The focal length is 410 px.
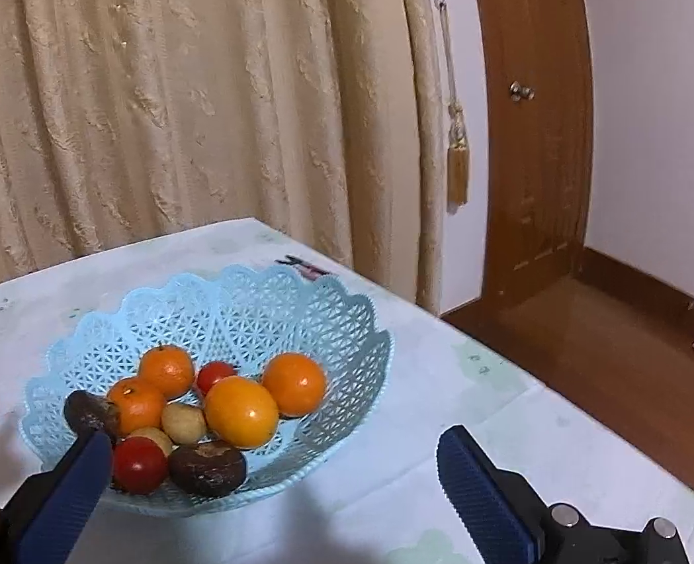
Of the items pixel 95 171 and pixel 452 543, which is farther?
pixel 95 171

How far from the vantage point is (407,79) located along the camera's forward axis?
0.866 metres

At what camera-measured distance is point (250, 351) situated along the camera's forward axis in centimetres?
28.8

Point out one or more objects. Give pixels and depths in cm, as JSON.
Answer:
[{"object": "light blue lattice basket", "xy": [249, 308], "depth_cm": 30.2}, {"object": "beige curtain", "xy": [143, 83], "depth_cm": 57.3}]

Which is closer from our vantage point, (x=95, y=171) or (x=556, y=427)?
(x=556, y=427)

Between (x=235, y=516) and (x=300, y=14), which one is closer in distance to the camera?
(x=235, y=516)

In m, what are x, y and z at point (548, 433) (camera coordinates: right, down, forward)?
(0.127, 0.087, 0.214)

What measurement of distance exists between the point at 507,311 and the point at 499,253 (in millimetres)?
355

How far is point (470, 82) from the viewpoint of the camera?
1194mm

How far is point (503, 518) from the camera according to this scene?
71 mm

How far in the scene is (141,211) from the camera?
0.716 m

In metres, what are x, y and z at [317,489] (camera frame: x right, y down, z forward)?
(-0.012, 0.105, 0.188)

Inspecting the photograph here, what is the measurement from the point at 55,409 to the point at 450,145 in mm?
1236

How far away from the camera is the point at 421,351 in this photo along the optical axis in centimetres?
29.7

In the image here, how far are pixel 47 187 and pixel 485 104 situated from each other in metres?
1.322

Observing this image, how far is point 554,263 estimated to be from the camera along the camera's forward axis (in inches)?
76.97

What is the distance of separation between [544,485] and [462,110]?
4.112 feet

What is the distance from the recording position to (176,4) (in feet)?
2.063
